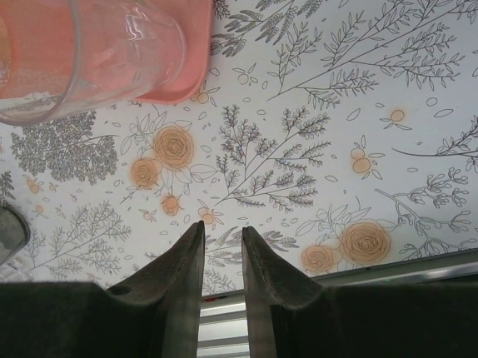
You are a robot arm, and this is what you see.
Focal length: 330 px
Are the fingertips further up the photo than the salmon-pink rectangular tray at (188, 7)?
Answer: No.
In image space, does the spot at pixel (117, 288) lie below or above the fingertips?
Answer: Below.
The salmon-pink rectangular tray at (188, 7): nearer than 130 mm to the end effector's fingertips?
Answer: No.
